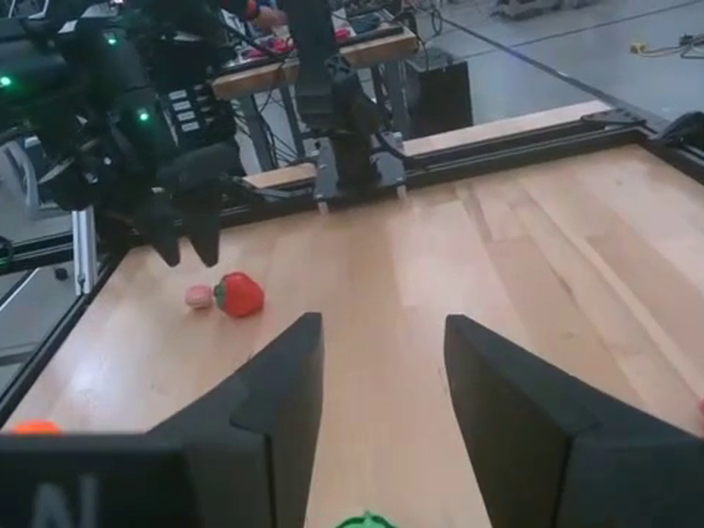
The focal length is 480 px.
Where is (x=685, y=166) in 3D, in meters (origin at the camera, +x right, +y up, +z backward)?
(0.381, 0.111, -0.541)

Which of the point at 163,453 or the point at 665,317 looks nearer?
the point at 163,453

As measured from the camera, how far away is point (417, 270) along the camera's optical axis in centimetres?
49.7

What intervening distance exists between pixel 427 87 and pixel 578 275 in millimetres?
2181

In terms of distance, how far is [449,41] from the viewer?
4632mm

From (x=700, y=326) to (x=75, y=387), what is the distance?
21.34 inches

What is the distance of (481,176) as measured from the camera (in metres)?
0.650

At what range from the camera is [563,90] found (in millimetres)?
3122

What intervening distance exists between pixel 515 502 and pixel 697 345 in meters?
0.348

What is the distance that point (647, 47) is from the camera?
3.819m

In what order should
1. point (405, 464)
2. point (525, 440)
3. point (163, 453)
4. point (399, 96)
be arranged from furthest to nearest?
point (399, 96)
point (405, 464)
point (525, 440)
point (163, 453)

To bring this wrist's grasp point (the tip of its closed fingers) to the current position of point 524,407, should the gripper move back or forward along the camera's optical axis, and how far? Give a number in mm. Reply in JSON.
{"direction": "back", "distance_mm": 36}

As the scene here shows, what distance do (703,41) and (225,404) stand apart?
4462 millimetres

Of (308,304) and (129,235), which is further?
(129,235)

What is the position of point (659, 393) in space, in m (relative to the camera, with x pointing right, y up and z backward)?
(0.205, -0.087, -0.318)

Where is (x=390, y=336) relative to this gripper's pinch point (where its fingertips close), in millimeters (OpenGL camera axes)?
(25, -46, -312)

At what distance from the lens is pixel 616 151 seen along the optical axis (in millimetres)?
627

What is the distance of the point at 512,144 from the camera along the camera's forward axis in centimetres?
67.5

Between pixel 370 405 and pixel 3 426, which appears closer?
pixel 370 405

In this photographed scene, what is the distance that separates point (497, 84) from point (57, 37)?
3655mm

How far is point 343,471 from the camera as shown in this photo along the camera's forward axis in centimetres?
32.1

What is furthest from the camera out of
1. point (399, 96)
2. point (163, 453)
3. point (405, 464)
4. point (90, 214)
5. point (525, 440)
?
point (399, 96)

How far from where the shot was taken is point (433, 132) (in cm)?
254.7

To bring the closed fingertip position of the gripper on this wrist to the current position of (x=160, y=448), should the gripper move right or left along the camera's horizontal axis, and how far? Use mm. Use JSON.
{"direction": "left", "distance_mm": 23}

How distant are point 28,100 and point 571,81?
12.228ft

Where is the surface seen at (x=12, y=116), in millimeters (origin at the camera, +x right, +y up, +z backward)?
(-239, 103, -326)

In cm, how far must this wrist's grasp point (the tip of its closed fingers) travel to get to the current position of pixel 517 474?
4.1
